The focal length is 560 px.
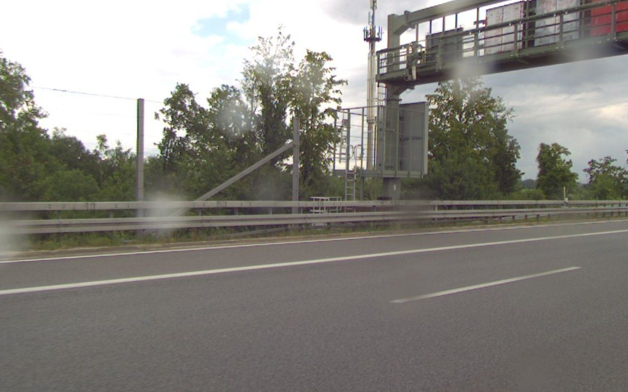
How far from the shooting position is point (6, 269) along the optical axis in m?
9.97

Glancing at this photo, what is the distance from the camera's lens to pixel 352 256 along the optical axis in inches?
500

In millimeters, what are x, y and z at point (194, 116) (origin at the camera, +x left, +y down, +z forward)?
(7191, -4635, 33190)

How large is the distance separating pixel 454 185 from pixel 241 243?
30.9 m

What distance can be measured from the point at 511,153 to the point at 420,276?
167 feet

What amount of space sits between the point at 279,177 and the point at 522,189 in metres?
33.6

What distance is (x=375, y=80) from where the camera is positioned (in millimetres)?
23733

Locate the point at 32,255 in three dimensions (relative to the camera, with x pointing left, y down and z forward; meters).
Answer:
(6.33, 1.29, 12.29)

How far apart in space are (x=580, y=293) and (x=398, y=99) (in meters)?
16.6

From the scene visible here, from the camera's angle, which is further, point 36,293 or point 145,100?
point 145,100

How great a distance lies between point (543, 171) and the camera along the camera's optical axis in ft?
220

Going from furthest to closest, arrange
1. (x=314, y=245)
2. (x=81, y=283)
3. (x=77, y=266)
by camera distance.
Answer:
(x=314, y=245) → (x=77, y=266) → (x=81, y=283)

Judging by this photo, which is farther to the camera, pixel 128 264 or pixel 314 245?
pixel 314 245

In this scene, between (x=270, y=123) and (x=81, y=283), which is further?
(x=270, y=123)

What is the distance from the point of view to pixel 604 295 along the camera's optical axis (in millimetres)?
8230

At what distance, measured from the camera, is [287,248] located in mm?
14135

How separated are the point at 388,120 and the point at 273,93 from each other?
24.7 meters

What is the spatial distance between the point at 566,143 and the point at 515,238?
171ft

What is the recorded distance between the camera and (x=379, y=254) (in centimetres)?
1290

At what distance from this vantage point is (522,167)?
57.0 m

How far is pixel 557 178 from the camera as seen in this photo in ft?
212

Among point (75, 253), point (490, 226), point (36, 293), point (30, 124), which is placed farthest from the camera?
point (30, 124)

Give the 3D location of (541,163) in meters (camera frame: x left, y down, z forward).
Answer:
(-27.00, -3.76, 66.94)
